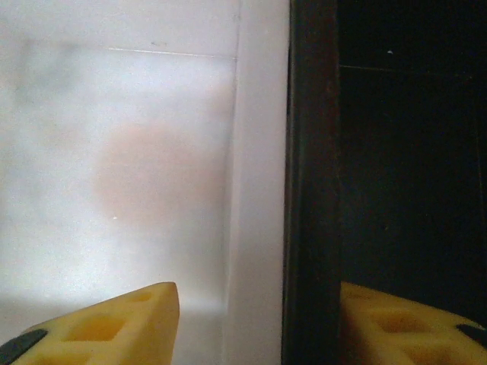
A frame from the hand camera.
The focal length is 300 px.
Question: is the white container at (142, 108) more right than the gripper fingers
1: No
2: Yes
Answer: 1

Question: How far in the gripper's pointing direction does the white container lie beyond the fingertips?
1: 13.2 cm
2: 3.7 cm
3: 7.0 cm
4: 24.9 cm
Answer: 3

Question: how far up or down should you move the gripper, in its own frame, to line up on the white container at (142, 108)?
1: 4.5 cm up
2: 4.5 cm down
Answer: 1

